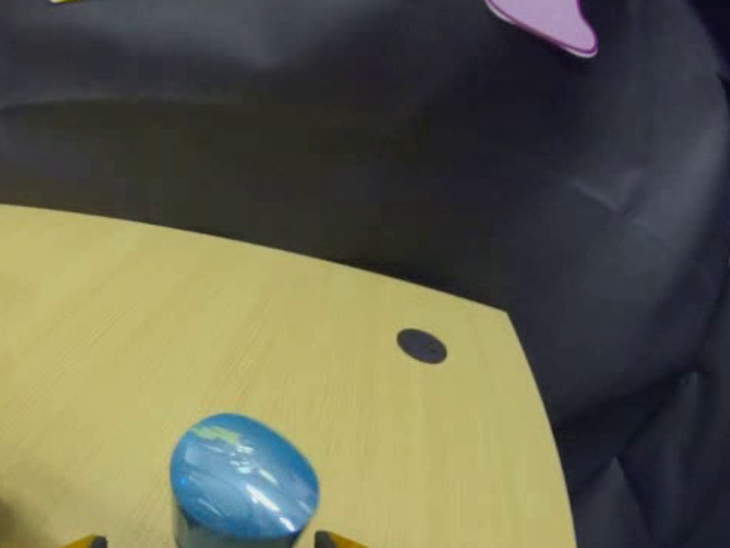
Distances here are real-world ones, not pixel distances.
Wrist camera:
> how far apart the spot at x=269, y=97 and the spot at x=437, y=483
50.7cm.
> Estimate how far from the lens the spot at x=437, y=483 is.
35.1cm.
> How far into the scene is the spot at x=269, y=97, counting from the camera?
58.0cm.
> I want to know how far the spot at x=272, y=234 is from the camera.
67.0cm.
